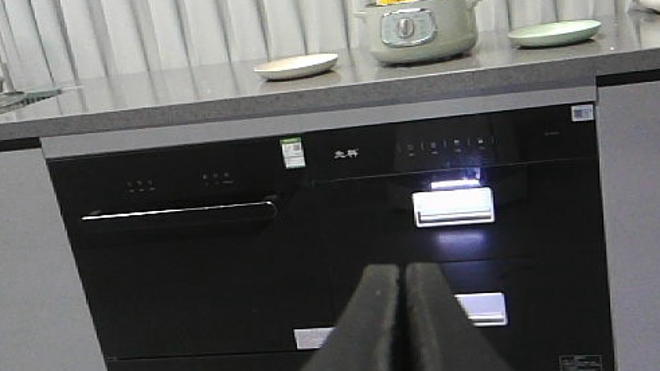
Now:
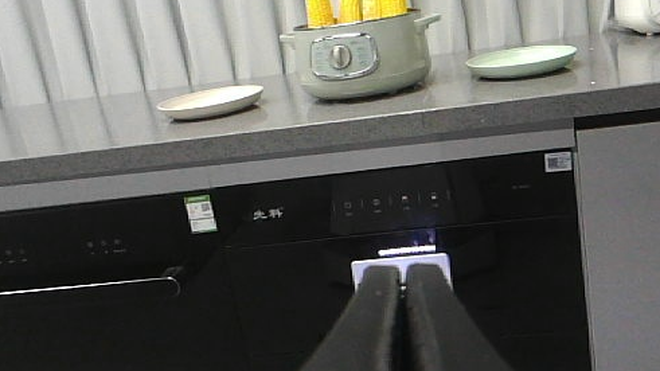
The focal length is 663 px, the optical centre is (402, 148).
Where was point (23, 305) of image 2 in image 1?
[149, 224]
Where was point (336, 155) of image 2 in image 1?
[402, 106]
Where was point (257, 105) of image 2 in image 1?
[332, 70]
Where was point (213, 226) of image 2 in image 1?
[302, 163]
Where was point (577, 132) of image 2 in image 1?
[599, 88]
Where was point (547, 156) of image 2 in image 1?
[573, 108]
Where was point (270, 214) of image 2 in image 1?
[348, 154]
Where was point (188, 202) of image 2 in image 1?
[283, 143]
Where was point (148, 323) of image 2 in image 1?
[248, 242]
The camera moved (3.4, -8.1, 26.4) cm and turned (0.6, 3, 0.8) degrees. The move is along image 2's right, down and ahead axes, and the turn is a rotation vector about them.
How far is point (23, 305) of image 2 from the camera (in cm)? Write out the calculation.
Match in image 1: (149, 224)
Lens distortion: small
Without the rotation = (149, 224) rotated by (-0.6, -3, -0.8) degrees = (109, 237)
Shift in x = 109 − 23 = 86 px
Pixels from centre = 109 − 402 = -293 px
Depth = (focal length × move right − pixels from centre × move ahead) / shift = (663 × 3.4 − (-293) × 26.4) / 86 = (2254.2 − (-7735.2)) / 86 = 9989.4 / 86 = 116.2 cm
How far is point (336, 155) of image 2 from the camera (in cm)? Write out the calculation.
Match in image 1: (402, 106)
Lens distortion: small
Without the rotation = (402, 106) rotated by (-0.6, -3, -0.8) degrees = (367, 113)
Shift in y = 113 − 155 = -42 px
Pixels from centre = 113 − 148 = -35 px
Depth = (focal length × move down − pixels from centre × move ahead) / shift = (663 × (-8.1) − (-35) × 26.4) / (-42) = (-5370.3 − (-924)) / (-42) = -4446.3 / (-42) = 105.9 cm
